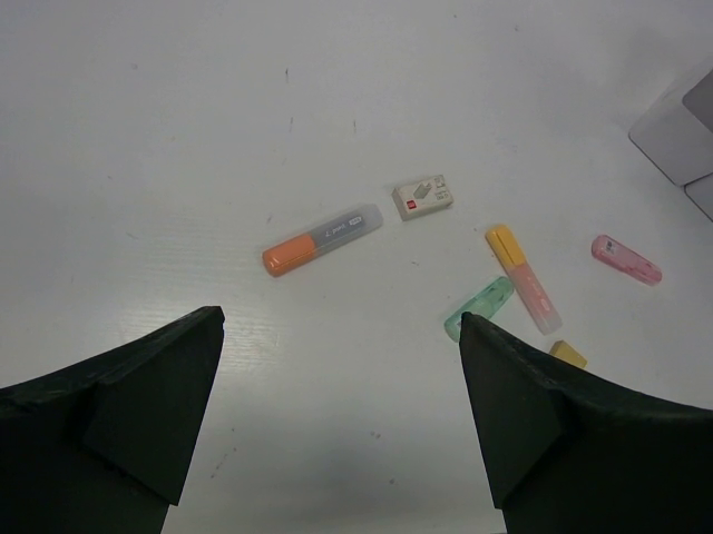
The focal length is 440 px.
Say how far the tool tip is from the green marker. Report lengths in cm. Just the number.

29.6

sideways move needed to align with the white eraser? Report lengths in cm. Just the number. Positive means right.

+6.2

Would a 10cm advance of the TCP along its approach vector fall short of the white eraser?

Yes.

